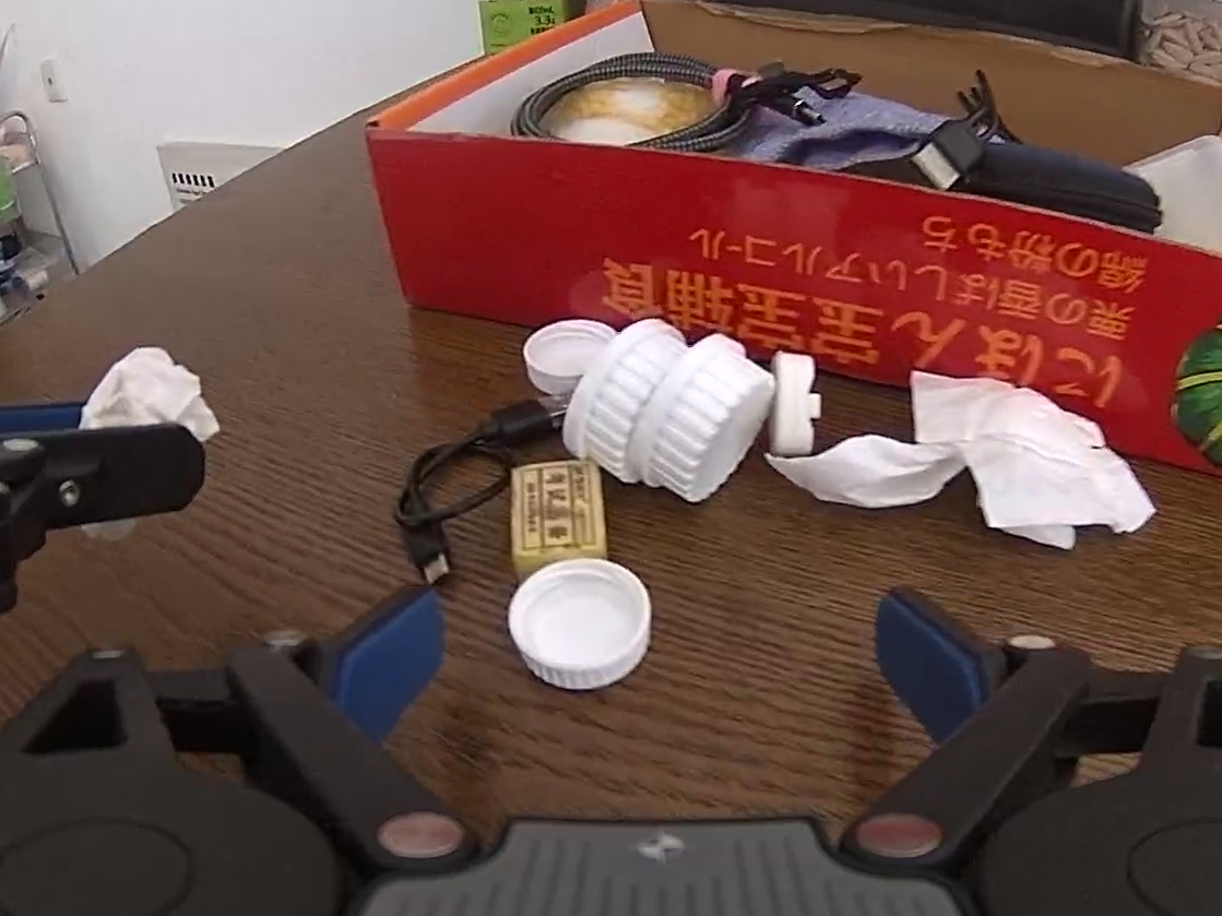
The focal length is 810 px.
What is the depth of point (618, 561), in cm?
19.3
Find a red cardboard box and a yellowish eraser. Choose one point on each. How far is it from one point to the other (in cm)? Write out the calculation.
Red cardboard box: at (1210, 363), depth ≈ 18.2 cm
Yellowish eraser: at (555, 501), depth ≈ 19.2 cm
Offset in the image plane ≈ 17.6 cm
Depth offset = 19.2 − 18.2 = 1.0 cm
Total distance = √(offset in the image plane² + depth offset²) = √(17.6² + 1.0²) = 17.6 cm
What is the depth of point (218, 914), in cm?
4.1
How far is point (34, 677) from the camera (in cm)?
15.9
